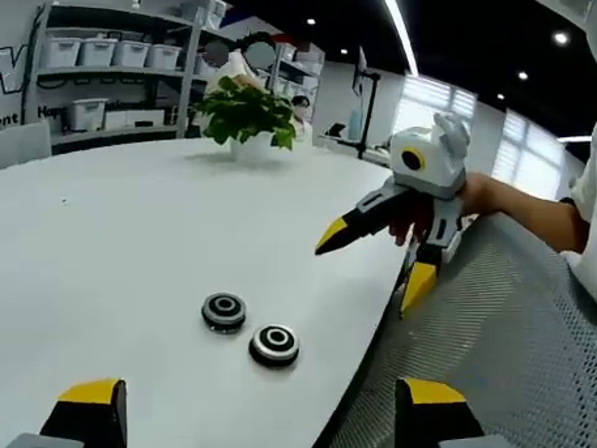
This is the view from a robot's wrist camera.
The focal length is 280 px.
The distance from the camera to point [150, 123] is 2.28 metres.
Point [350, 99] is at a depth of 5.31 metres.
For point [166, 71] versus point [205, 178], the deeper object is point [166, 71].
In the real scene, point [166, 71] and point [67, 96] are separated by 0.96 metres, point to point.
